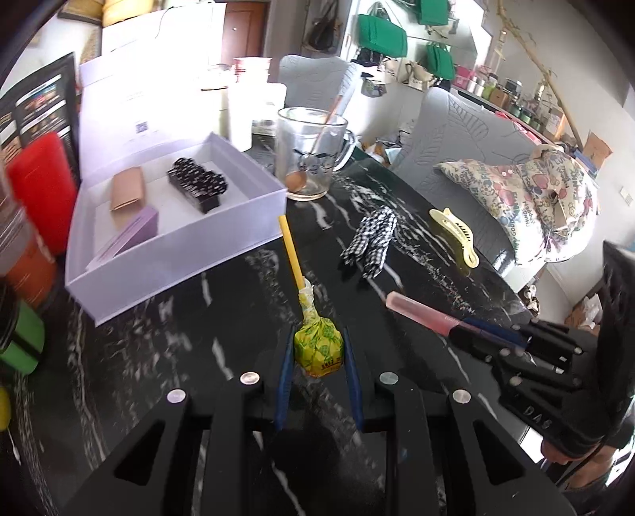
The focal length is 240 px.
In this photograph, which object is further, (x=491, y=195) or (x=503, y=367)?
(x=491, y=195)

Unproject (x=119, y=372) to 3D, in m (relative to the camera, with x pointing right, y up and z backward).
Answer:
(-0.159, -0.084, -0.135)

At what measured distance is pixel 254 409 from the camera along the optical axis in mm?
69

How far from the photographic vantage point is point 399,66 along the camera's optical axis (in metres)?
1.54

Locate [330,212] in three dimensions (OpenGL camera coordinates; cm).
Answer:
(1.7, 7.1, -30.3)

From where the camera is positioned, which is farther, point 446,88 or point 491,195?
point 446,88

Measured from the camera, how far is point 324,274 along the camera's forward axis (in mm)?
235

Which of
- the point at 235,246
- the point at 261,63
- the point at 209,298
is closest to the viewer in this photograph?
the point at 209,298

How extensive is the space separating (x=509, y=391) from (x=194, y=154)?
456mm

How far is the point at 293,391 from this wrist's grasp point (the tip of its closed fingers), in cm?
6.3

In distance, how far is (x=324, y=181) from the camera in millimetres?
294

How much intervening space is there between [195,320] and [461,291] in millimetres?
280

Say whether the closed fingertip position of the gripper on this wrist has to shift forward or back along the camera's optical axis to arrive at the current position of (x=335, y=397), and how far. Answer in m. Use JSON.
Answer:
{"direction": "forward", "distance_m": 0.030}

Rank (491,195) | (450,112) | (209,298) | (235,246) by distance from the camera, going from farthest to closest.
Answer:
(450,112) > (491,195) > (235,246) > (209,298)

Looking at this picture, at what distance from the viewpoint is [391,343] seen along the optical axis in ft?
0.64

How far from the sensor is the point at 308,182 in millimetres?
283

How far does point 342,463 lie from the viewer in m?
0.13

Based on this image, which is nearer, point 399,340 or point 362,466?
point 362,466

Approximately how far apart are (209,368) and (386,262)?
8.01 inches

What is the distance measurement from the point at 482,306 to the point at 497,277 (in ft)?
0.27

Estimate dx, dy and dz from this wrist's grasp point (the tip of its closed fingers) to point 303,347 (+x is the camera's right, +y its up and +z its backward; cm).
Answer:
(-0.5, 0.0, 2.5)

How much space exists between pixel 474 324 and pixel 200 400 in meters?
0.18

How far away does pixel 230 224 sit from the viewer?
20.3 centimetres

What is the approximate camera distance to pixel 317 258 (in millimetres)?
247

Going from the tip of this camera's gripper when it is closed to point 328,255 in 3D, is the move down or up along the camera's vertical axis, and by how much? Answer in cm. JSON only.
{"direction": "up", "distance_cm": 4.9}

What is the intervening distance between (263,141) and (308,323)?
0.45 metres

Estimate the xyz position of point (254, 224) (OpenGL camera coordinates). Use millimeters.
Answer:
(-58, 42, -223)
